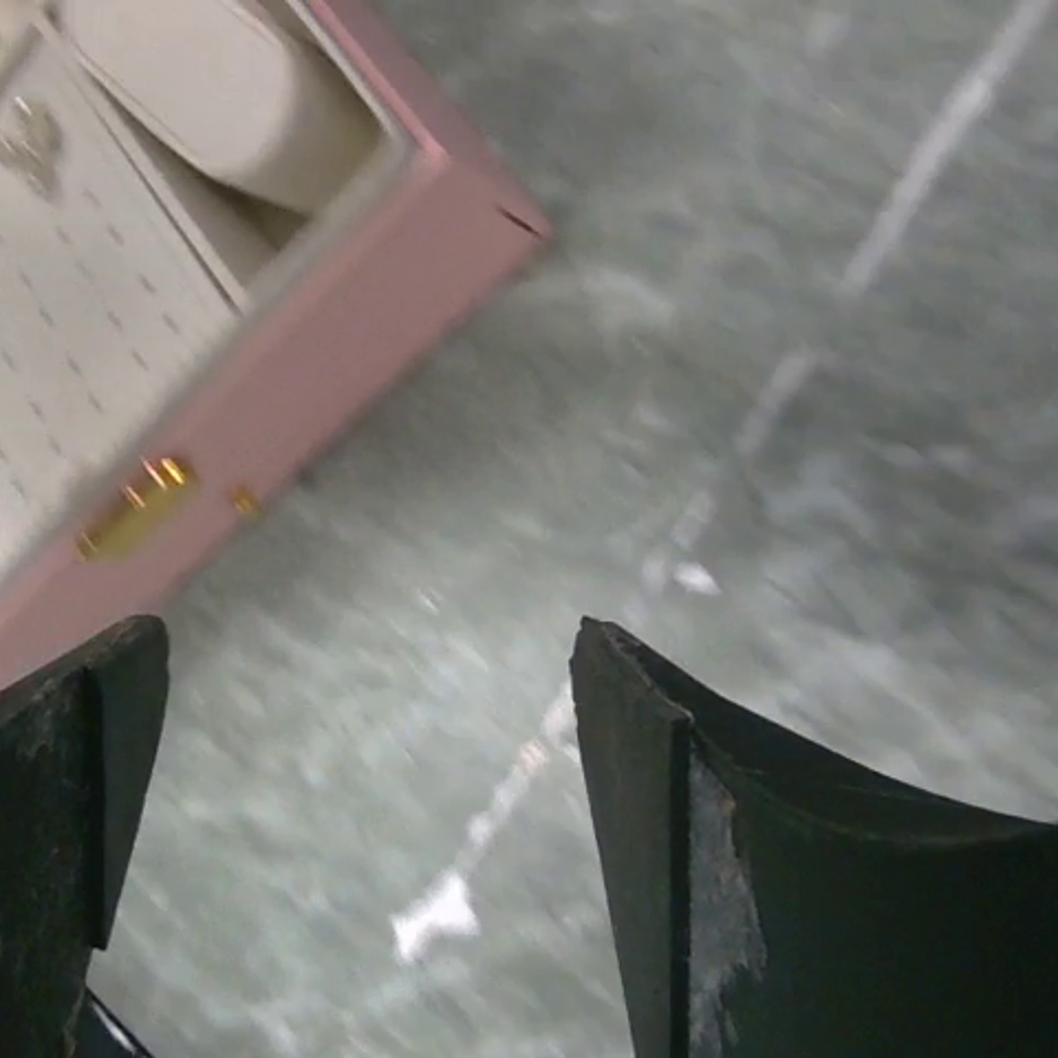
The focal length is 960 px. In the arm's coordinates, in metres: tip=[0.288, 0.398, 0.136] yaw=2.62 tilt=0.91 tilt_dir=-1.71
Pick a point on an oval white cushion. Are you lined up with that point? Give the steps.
Oval white cushion: pixel (203, 67)
Spot straight below the gripper: (584, 572)
Offset right in the image ≈ -0.059 m
Offset up in the image ≈ 0.113 m
Image right, in the arm's axes = (cos(yaw), sin(yaw)) = (cos(2.62), sin(2.62)) = (-0.867, 0.498)
Image up, in the arm's axes = (-sin(yaw), cos(yaw)) = (-0.498, -0.867)
Move = offset right * image right + offset up * image up = -0.059 * (-0.867, 0.498) + 0.113 * (-0.498, -0.867) = (-0.005, -0.127) m
Target = tip + move = (0.288, 0.398) + (-0.005, -0.127) = (0.283, 0.271) m
Length of the move = sqrt((-0.005)^2 + (-0.127)^2) = 0.127 m
Lined up (within 0.02 m)? 0.127 >= 0.02, so no
